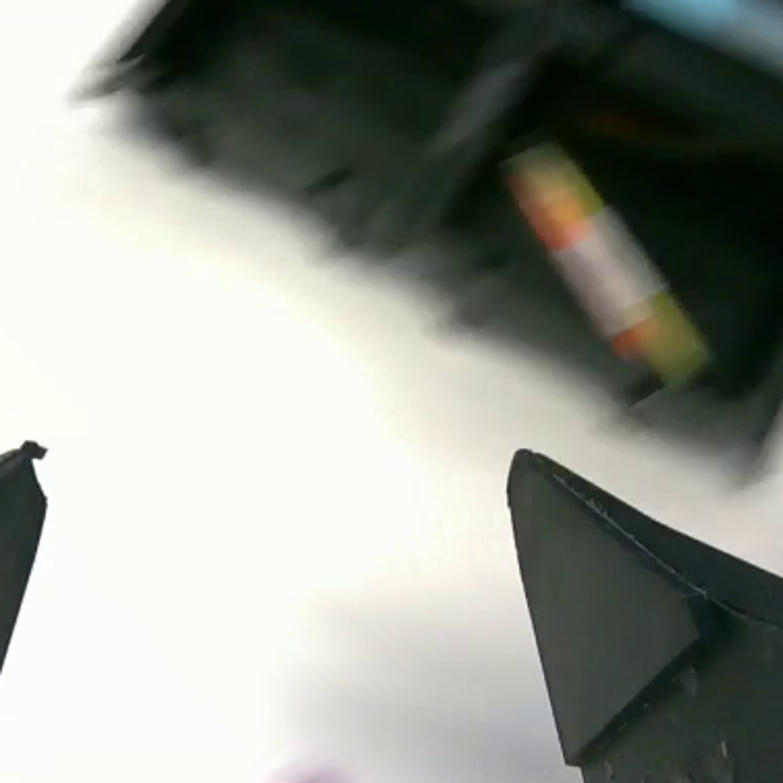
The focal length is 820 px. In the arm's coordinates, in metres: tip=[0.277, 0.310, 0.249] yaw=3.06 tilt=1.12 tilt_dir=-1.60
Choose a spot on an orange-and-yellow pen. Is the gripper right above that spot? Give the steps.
Orange-and-yellow pen: at (599, 260)
Spot straight below the gripper: (347, 536)
Error right in the picture: about 0.122 m
Error up in the picture: about 0.129 m
Picture right, in the arm's axes = (cos(yaw), sin(yaw)) = (cos(3.06), sin(3.06)) = (-0.997, 0.082)
Picture up, in the arm's axes = (-sin(yaw), cos(yaw)) = (-0.082, -0.997)
Move = error right * picture right + error up * picture up = 0.122 * (-0.997, 0.082) + 0.129 * (-0.082, -0.997) = (-0.132, -0.119) m
Target = tip + move = (0.277, 0.310) + (-0.132, -0.119) = (0.145, 0.191) m
Distance to move = sqrt((-0.132)^2 + (-0.119)^2) = 0.178 m
Lined up (within 0.02 m)? 0.178 >= 0.02, so no
